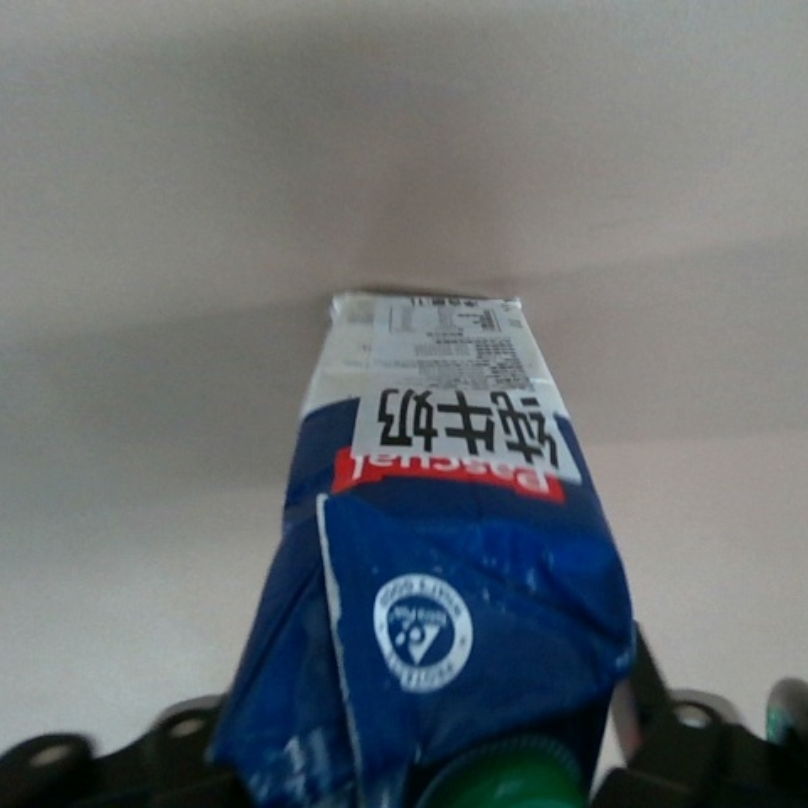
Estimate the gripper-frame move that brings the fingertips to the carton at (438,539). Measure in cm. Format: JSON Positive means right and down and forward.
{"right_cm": -0.2, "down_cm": -3.8, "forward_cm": -3.3}
